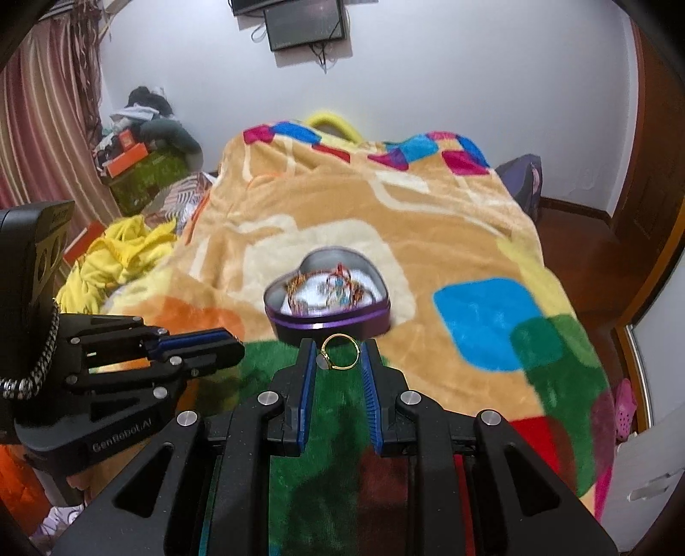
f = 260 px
the spot at column 373, row 60 depth (mm) = 976
the spot at column 459, row 403 depth (mm) = 142
the spot at column 280, row 493 depth (mm) = 120
the spot at column 352, row 435 depth (mm) = 146
the spot at column 368, row 190 depth (mm) = 355
the spot at column 445, row 492 depth (mm) = 39
